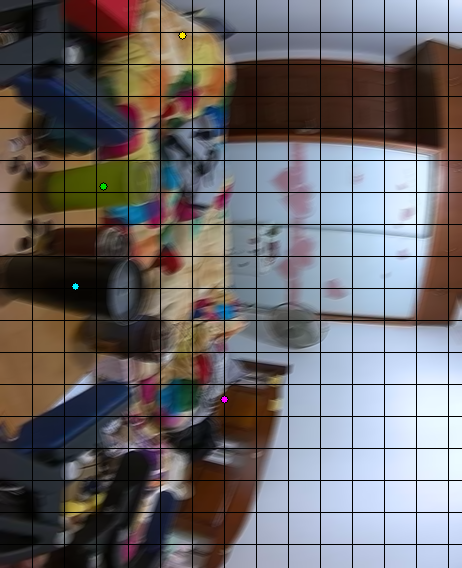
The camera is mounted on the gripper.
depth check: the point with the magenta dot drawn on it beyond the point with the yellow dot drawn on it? Yes.
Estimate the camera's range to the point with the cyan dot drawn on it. 24.3cm.
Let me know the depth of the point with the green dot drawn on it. 31.6cm.
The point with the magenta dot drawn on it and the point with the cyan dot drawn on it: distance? 157.3cm.
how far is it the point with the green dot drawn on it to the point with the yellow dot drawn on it 78.3cm.
